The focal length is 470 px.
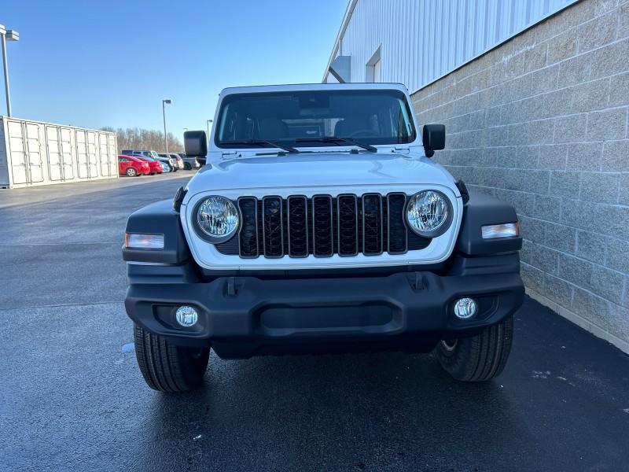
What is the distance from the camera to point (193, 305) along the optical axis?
2395mm

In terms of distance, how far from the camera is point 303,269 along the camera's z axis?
2.54 metres

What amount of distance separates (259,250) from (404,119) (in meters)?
2.03

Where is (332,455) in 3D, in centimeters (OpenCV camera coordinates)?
(10, 113, 245)

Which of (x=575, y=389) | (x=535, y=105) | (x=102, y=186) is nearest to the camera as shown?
(x=575, y=389)

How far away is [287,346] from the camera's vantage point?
2.50 m

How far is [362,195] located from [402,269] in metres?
0.46

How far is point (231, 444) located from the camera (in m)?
2.56

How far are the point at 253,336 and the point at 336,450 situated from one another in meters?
0.76

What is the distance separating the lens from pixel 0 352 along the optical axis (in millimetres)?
3803

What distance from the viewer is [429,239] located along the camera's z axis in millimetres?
2588

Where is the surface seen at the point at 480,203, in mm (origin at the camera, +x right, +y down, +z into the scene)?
(948, -186, 2707)

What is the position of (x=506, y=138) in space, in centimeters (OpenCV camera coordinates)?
(214, -108, 530)

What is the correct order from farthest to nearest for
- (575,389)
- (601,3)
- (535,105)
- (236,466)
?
(535,105), (601,3), (575,389), (236,466)

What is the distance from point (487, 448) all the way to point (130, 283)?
207 cm

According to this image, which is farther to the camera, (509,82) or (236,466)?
(509,82)

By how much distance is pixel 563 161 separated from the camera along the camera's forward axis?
4.24 m

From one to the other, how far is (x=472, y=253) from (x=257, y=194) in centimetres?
119

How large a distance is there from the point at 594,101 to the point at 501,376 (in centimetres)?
232

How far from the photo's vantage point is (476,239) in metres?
2.54

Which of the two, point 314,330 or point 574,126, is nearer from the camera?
point 314,330

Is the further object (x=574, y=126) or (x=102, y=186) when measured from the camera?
(x=102, y=186)

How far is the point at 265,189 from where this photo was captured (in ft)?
8.28
